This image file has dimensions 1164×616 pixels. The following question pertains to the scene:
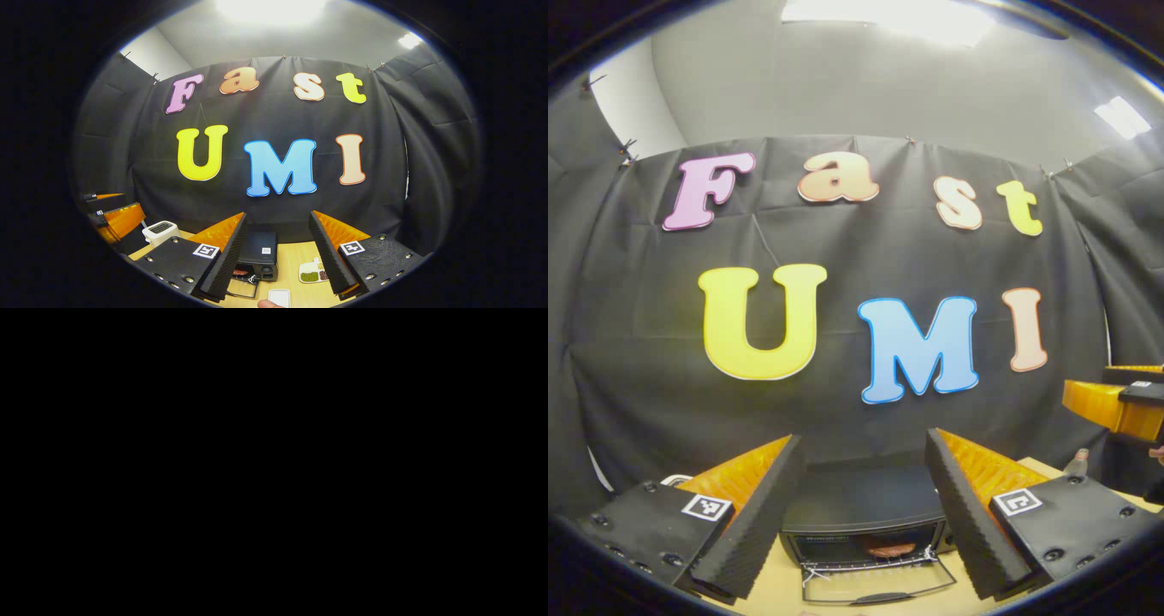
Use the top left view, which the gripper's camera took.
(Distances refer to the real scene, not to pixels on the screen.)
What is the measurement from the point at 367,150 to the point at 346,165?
0.553 feet

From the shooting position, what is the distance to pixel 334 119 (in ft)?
2.020

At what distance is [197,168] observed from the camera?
1.918ft

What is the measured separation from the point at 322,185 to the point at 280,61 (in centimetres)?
84.0

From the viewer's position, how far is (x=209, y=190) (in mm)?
590

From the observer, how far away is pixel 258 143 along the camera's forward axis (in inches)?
23.83

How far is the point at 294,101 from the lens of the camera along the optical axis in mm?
620

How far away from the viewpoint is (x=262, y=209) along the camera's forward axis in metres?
0.597

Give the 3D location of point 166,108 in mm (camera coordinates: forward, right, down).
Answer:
(571, -636, -324)

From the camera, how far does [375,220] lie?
1.829 ft

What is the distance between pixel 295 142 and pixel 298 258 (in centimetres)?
62.4

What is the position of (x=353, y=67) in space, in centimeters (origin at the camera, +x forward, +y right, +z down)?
(62.8, 55.0, -70.6)

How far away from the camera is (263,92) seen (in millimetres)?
618

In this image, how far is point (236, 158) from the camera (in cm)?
60.0

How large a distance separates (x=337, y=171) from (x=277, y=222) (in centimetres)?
40.7

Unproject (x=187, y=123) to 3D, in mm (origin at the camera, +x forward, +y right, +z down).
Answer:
(591, -452, -197)

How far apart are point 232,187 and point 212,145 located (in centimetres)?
23.7

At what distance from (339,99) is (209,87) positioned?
718 millimetres
